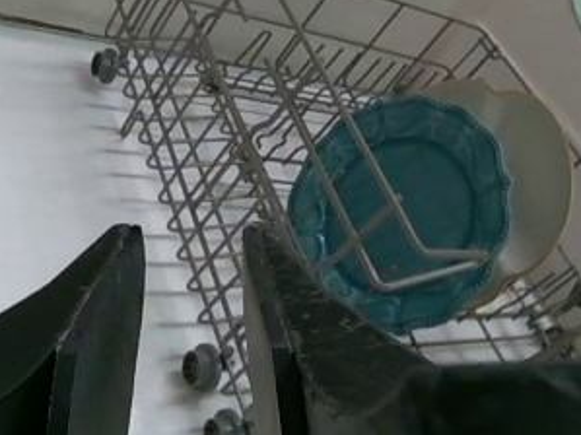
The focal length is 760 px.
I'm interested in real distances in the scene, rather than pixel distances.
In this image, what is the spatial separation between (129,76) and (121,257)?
0.643m

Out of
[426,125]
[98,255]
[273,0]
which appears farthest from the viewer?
[273,0]

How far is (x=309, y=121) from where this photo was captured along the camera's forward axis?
900mm

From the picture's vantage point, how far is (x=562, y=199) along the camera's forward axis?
24.51 inches

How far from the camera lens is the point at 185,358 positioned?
56.8 centimetres

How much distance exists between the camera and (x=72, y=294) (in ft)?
0.336

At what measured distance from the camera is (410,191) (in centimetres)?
64.1

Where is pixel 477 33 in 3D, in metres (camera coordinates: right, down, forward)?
(0.254, -0.252, 1.050)

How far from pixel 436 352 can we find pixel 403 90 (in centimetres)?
47.2

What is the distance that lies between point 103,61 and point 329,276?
0.298m

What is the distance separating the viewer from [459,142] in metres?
0.619

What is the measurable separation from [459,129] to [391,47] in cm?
45.9

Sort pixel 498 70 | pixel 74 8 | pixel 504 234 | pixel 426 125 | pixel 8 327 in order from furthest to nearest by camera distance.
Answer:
1. pixel 498 70
2. pixel 74 8
3. pixel 426 125
4. pixel 504 234
5. pixel 8 327

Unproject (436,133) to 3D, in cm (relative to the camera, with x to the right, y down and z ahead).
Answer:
(11.9, -7.0, 63.5)

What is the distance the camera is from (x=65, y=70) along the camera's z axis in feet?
2.363

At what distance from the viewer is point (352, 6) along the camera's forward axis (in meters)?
0.955

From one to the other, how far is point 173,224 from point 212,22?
0.275m

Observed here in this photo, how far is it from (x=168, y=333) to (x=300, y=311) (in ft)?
1.671

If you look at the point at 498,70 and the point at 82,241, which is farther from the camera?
the point at 498,70

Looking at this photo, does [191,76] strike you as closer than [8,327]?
No

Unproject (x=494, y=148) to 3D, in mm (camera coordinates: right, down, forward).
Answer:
(155, -54, 595)

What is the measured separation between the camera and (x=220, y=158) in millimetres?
689

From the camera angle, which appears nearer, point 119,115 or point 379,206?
point 379,206
